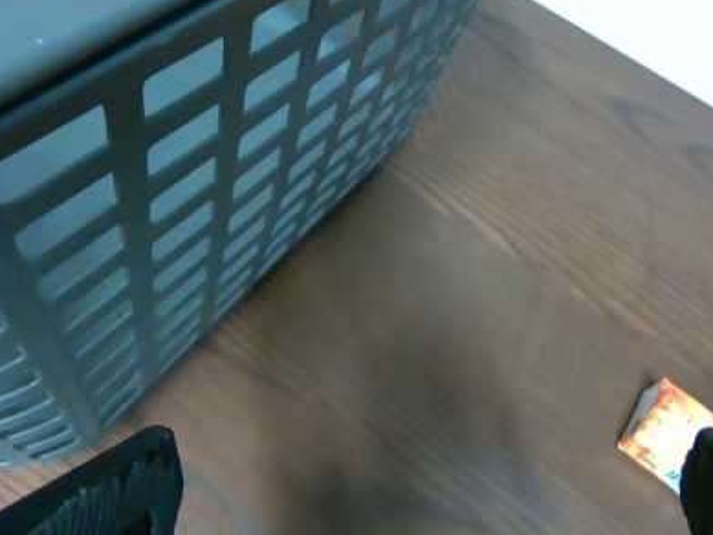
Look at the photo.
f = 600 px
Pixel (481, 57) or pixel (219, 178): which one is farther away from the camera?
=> Pixel (481, 57)
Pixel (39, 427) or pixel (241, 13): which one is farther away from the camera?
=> Pixel (39, 427)
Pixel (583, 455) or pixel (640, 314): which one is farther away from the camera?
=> Pixel (640, 314)
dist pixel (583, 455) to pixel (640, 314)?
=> Roughly 5.0 inches
